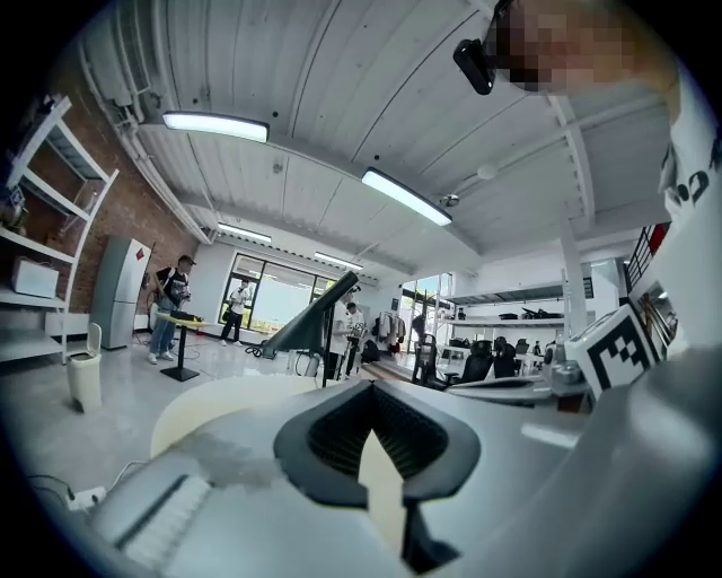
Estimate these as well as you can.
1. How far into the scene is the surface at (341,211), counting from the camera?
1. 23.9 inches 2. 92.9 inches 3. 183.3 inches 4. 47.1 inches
2
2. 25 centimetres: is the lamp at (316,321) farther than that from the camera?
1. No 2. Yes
2
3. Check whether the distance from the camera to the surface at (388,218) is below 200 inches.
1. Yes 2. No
1
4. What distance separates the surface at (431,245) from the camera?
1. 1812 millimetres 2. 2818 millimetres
2
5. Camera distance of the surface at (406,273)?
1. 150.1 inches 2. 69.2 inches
1
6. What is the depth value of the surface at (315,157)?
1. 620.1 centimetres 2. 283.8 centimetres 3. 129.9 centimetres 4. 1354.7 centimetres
3
